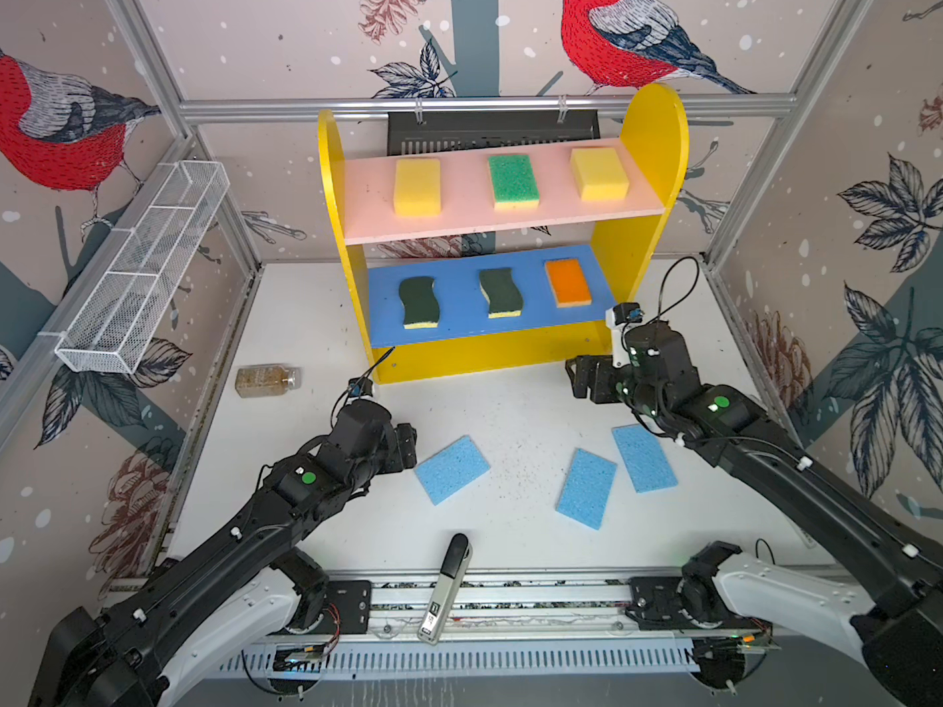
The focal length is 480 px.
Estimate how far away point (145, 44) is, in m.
0.838
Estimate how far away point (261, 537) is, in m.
0.505
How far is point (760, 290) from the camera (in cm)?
110.3
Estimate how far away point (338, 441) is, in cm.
61.0
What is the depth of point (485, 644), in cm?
72.0
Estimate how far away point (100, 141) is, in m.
0.777
